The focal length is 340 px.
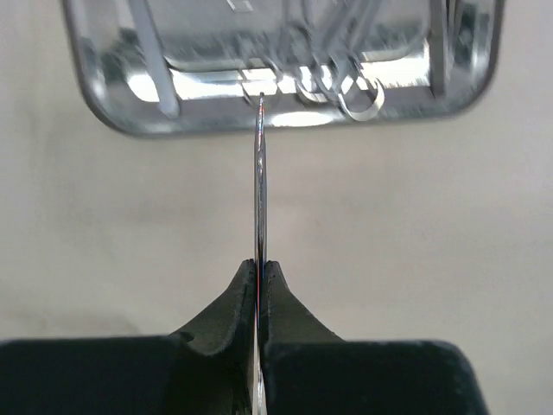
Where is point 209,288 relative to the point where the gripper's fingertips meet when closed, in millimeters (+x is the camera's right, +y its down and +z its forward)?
(-43, 31, 89)

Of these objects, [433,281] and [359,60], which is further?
[433,281]

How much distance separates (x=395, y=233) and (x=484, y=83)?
0.114m

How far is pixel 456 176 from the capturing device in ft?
0.764

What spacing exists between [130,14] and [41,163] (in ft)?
0.342

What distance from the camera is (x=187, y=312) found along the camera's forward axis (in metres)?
0.241

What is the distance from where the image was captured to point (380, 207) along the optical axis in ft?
0.765

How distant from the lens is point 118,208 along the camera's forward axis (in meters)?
0.217

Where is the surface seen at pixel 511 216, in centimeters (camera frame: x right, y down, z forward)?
(16.9, 0.5, 24.6)

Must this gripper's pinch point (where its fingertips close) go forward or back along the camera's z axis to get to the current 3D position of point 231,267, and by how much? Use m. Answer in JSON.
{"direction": "forward", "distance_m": 0.087}

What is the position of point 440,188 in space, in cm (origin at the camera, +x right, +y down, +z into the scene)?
(11.0, -1.5, 23.4)

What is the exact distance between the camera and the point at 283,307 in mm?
93

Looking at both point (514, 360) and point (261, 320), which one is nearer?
point (261, 320)

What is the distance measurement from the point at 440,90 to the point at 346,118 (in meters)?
0.063

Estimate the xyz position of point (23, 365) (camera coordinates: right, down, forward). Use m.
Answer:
(-0.025, 0.015, 0.032)

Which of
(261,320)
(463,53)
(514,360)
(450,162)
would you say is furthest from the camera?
(514,360)

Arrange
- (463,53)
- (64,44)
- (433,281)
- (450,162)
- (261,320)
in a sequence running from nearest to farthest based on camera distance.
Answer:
(261,320)
(64,44)
(463,53)
(450,162)
(433,281)

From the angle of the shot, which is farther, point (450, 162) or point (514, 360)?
point (514, 360)

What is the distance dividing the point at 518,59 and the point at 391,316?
7.76 inches

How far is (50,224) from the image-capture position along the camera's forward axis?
8.46 inches

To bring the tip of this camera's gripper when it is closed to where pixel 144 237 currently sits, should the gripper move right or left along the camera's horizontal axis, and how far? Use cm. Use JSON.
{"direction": "left", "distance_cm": 8.3}

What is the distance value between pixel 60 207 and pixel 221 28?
0.150 meters

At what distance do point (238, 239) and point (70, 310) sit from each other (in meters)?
0.129

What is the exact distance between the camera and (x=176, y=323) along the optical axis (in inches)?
9.55

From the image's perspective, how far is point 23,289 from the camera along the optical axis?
22.5 cm

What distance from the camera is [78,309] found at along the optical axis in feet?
0.762

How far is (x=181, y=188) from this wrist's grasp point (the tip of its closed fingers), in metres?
0.097
